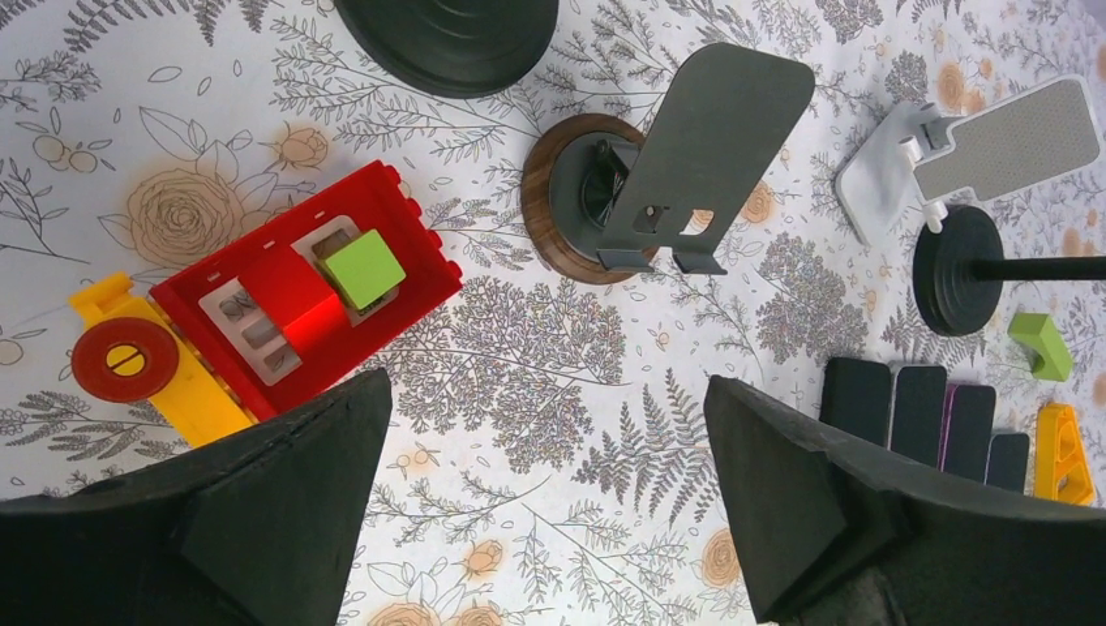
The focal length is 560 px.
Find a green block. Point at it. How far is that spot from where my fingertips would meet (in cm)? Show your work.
Where the fingertips would meet: pixel (547, 389), depth ≈ 14.9 cm
Green block: pixel (1034, 333), depth ≈ 51.3 cm
Forward = object depth - fingertip depth = 51.3 - 14.9 = 36.4 cm
Right of the fingertips ≈ 44.5 cm
Down from the fingertips ≈ -0.6 cm
Total distance = √(forward² + right² + down²) = √(36.4² + 44.5² + (-0.6)²) = 57.5 cm
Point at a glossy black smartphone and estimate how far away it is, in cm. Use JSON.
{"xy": [858, 378], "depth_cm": 41.9}
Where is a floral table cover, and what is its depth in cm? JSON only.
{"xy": [193, 110], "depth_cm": 22.7}
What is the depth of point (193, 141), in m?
0.23
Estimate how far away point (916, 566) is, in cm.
6.5
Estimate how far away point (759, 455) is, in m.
0.11
